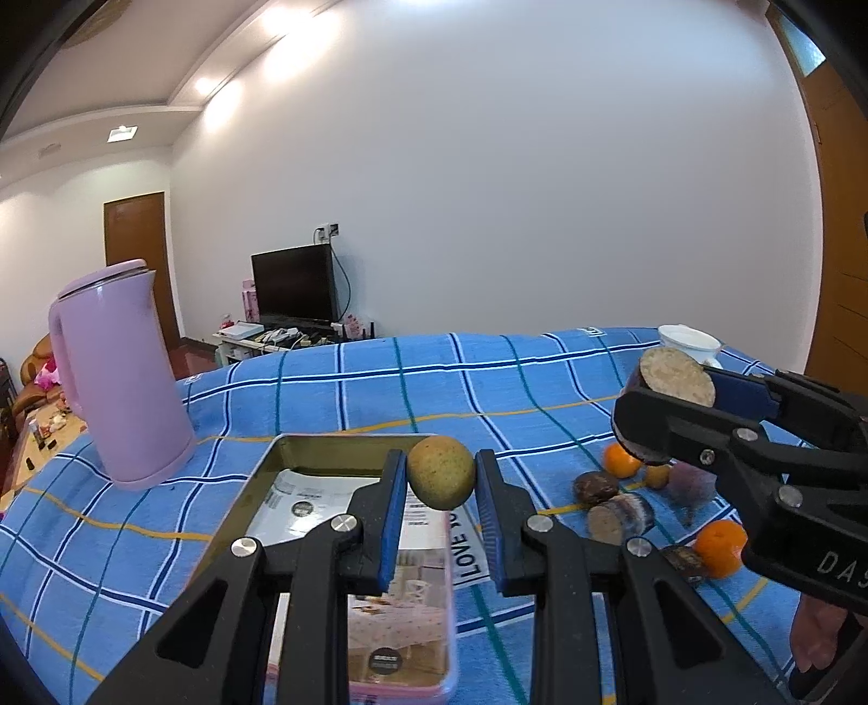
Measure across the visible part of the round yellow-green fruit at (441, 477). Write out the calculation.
Real span ≈ 2.6 cm
Edges: (441, 436), (441, 510)
Span in the image = 510 - 436 = 74 px
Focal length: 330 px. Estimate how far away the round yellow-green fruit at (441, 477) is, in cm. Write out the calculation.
Depth = focal length * real span / span in the image = 330 * 2.6 / 74 = 11.6 cm
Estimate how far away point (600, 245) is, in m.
1.17
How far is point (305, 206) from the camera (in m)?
1.78
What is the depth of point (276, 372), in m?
0.40
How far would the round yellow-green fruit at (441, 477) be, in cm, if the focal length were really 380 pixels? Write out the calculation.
Depth = focal length * real span / span in the image = 380 * 2.6 / 74 = 13.4 cm
